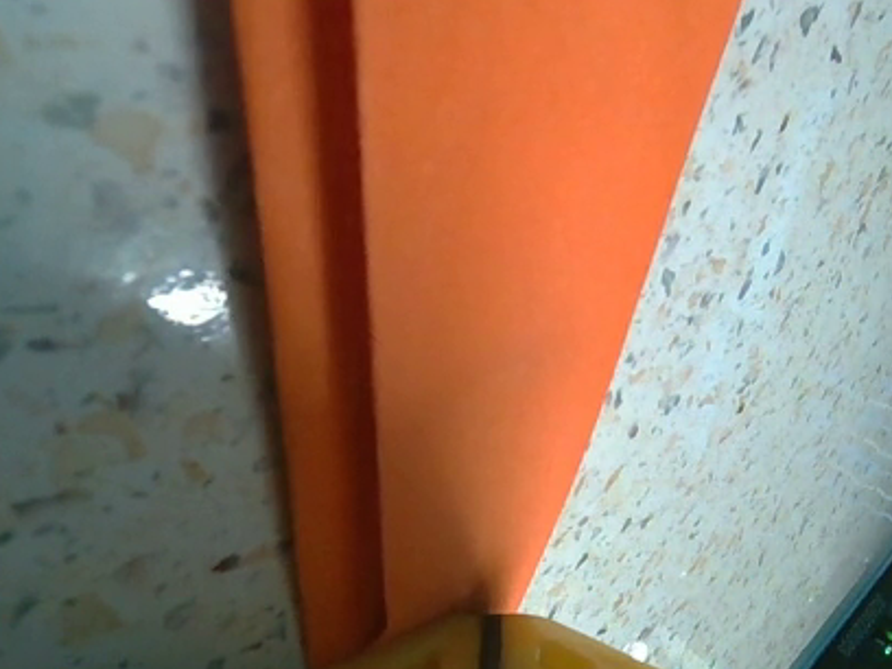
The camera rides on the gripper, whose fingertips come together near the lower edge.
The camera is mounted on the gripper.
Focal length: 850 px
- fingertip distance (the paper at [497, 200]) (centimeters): 5.4
